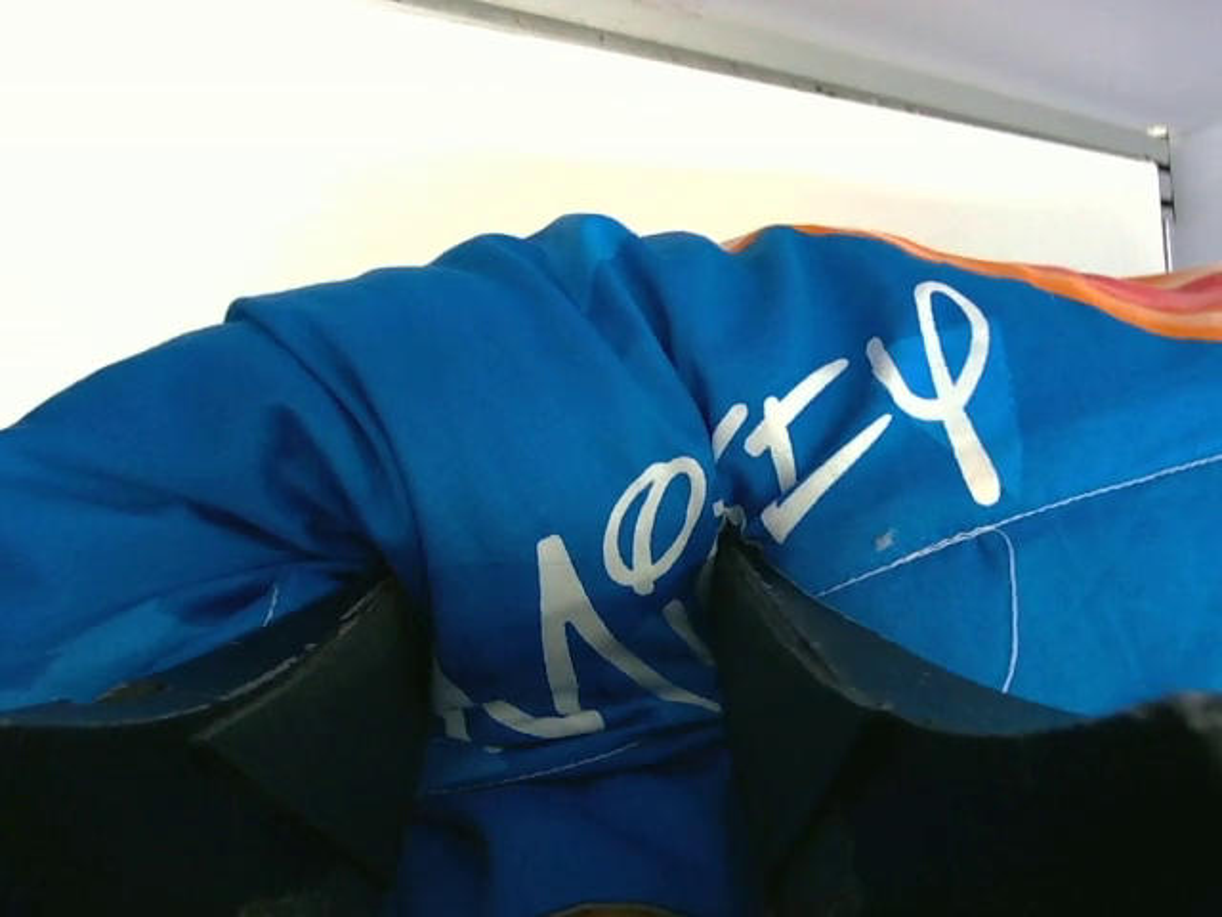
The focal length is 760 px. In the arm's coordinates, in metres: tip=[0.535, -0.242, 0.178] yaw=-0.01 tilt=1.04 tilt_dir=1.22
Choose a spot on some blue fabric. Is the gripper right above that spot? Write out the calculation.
Blue fabric: at (527, 425)
Going straight down, the gripper lands at: (581, 549)
Error right in the picture ≈ -0.021 m
Error up in the picture ≈ 0.022 m
Picture right, in the arm's axes = (cos(yaw), sin(yaw)) = (cos(-0.01), sin(-0.01)) = (1.000, -0.010)
Picture up, in the arm's axes = (-sin(yaw), cos(yaw)) = (0.010, 1.000)
Move = error right * picture right + error up * picture up = -0.021 * (1.000, -0.010) + 0.022 * (0.010, 1.000) = (-0.021, 0.022) m
New position = tip + move = (0.535, -0.242) + (-0.021, 0.022) = (0.514, -0.220) m
Distance to move = sqrt((-0.021)^2 + 0.022^2) = 0.030 m
Lined up (within 0.02 m)? 0.030 >= 0.02, so no
